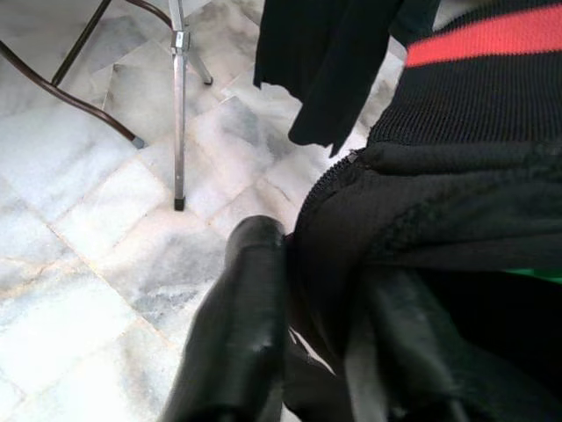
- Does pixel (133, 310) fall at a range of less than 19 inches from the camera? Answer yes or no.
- no
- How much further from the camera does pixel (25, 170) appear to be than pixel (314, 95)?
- 5.2 inches
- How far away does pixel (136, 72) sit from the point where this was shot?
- 41.0 inches
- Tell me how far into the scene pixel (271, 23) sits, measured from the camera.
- 29.9 inches
